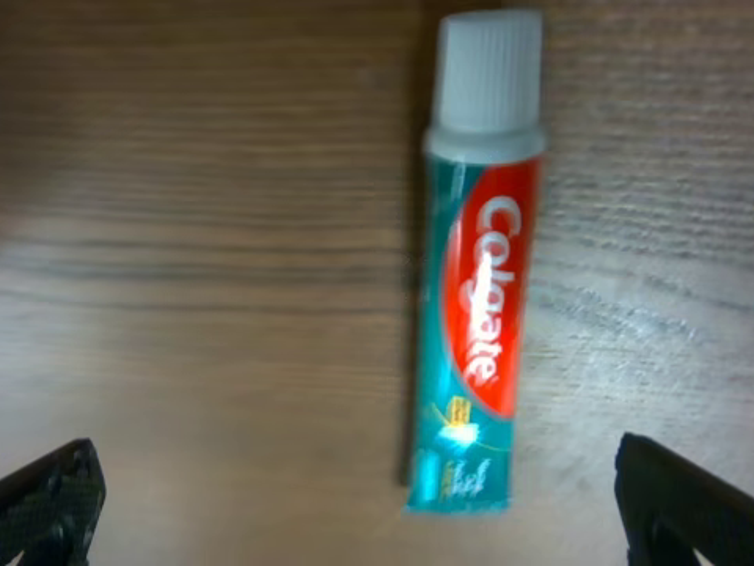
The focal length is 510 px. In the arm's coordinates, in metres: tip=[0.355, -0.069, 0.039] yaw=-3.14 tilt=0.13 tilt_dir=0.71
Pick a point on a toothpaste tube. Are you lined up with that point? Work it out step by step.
Toothpaste tube: at (484, 134)
Spot straight below the gripper: (365, 317)
Error right in the image ~ 0.022 m
Error up in the image ~ 0.055 m
Image right, in the arm's axes = (cos(yaw), sin(yaw)) = (cos(-3.14), sin(-3.14)) = (-1.000, -0.002)
Image up, in the arm's axes = (-sin(yaw), cos(yaw)) = (0.002, -1.000)
Move = error right * image right + error up * image up = 0.022 * (-1.000, -0.002) + 0.055 * (0.002, -1.000) = (-0.022, -0.055) m
New position = tip + move = (0.355, -0.069) + (-0.022, -0.055) = (0.333, -0.124) m
Distance to move = sqrt((-0.022)**2 + (-0.055)**2) = 0.059 m
Lined up (within 0.02 m)? 0.059 >= 0.02, so no
